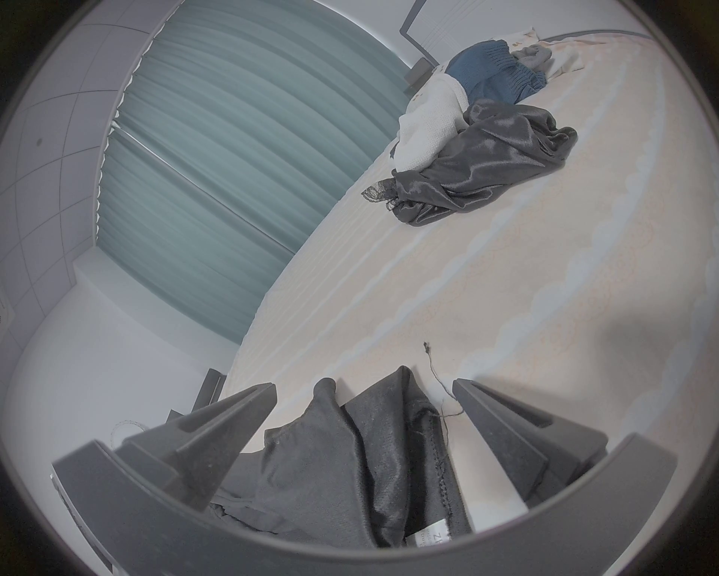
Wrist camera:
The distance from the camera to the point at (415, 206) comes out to 8.8 inches.
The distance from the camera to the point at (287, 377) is 11.8 inches.
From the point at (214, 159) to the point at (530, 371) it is 75.1 inches.
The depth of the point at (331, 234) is 25.1 inches.
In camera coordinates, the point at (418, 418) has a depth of 3.9 inches.
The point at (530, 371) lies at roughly 2.9 inches from the camera.
